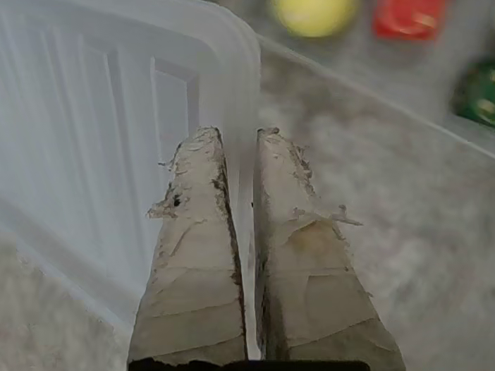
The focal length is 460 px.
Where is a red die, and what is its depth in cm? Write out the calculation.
Location: (411, 3)
Edge pixels: (377, 1), (444, 9)
Apparent size = √((444 − 377)² + (9 − 1)²) = 67 px
True size ≈ 5.2 cm
Depth = focal length × true size ÷ apparent size = 460 × 5.2 ÷ 67 = 35.7 cm
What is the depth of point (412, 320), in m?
0.459
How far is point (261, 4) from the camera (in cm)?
44.6
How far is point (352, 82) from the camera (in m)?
0.430
